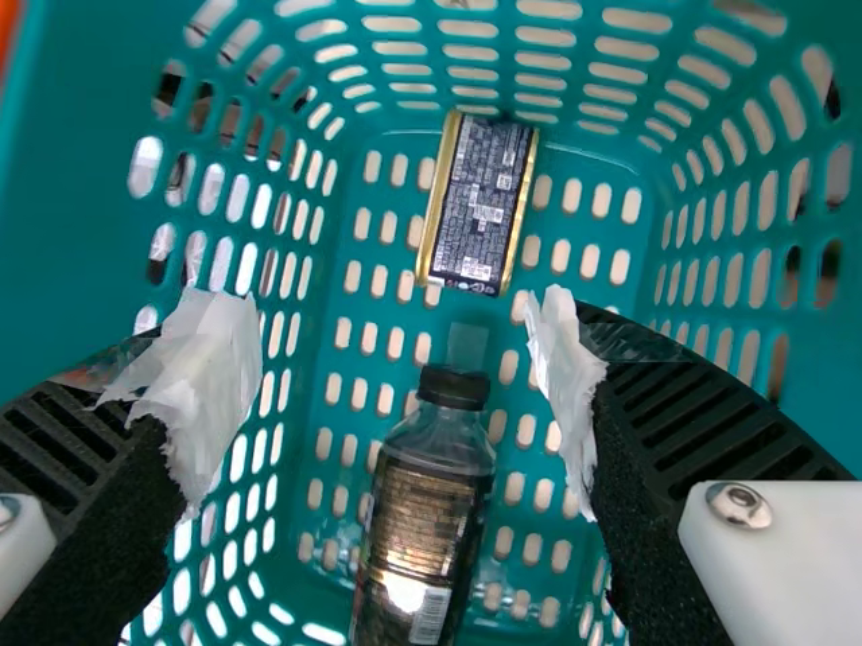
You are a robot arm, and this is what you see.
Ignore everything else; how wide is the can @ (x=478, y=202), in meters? 0.05 meters or so.
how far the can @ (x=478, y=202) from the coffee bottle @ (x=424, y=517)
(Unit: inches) Estimated: 6 inches.
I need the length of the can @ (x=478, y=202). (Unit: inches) I'd guess 4 inches.
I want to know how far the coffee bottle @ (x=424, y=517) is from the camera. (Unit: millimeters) Approximately 261 millimeters.
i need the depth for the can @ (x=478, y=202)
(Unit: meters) Its depth is about 0.28 meters.
